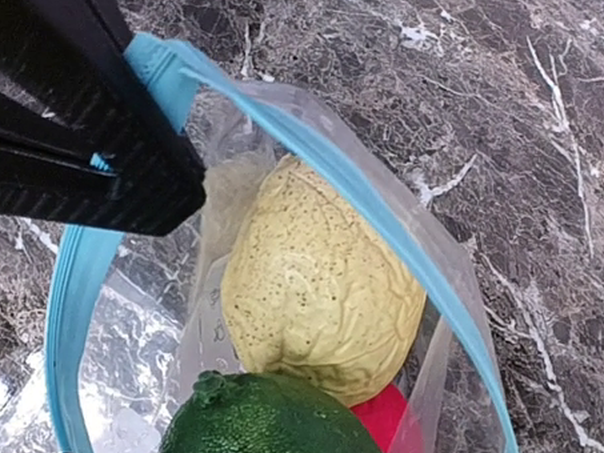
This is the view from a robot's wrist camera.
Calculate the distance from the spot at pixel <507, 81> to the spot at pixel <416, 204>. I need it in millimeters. About 123 mm apart.
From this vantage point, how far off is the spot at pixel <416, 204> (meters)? Estimated at 0.267 m.
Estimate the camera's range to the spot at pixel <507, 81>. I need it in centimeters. Roughly 29.5 cm.
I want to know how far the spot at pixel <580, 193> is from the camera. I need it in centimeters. I'd estimate 27.8 cm.
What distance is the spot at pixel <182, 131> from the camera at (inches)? About 3.0 in.
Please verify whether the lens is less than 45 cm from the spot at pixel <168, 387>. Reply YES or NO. YES
